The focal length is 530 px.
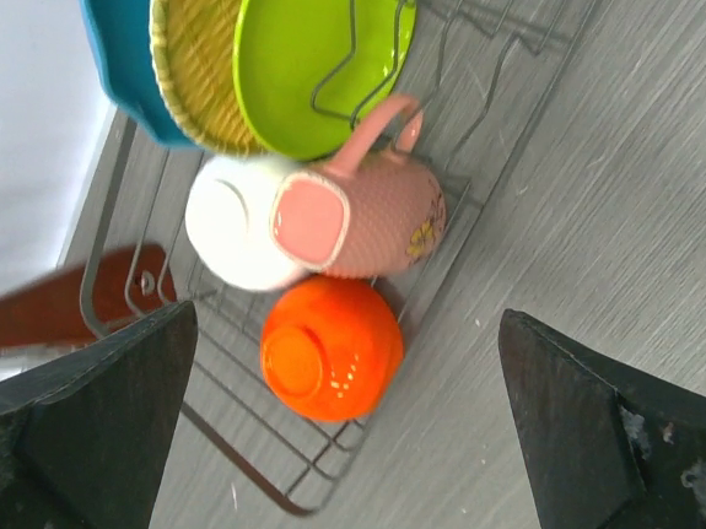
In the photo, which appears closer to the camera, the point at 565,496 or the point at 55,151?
the point at 565,496

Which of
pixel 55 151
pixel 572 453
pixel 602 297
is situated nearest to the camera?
pixel 572 453

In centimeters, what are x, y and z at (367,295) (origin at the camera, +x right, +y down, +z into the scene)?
(1.0, 2.2, 37.9)

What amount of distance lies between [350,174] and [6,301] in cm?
30.7

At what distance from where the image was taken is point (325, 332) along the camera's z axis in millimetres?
352

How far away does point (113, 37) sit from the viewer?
271 millimetres

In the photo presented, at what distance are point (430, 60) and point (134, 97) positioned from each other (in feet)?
0.65

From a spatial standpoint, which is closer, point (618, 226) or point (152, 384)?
point (152, 384)

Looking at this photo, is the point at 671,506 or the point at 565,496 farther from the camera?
the point at 565,496

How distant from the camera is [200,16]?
0.28 meters

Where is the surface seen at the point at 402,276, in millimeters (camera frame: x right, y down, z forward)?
(37, 9, 401)

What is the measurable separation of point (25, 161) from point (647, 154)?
55.3 cm

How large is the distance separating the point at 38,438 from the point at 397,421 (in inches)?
14.27

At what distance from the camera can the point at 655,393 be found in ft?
0.29

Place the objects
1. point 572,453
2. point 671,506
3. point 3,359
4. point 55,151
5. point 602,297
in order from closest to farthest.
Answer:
point 671,506, point 572,453, point 602,297, point 3,359, point 55,151

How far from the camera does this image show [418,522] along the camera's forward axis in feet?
1.37

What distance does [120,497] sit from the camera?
10.6 centimetres

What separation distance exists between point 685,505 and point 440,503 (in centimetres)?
37.3

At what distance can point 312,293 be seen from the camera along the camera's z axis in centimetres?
37.3

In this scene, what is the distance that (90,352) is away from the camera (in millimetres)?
107

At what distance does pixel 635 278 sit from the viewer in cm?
32.3

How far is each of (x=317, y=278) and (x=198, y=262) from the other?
167 millimetres

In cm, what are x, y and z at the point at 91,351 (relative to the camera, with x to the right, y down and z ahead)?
(-5.3, 1.8, 10.8)
